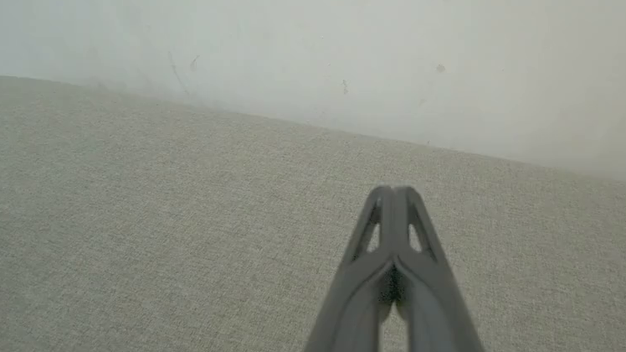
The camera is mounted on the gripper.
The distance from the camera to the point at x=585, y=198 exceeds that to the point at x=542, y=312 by 10 centimeters.
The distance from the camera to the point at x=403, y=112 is 54 centimeters.
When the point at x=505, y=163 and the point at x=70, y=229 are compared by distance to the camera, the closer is the point at x=70, y=229.
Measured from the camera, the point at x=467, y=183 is 36 centimeters away.
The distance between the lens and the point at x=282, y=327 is 25 centimeters.
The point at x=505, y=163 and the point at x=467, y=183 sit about 7 centimeters from each other.
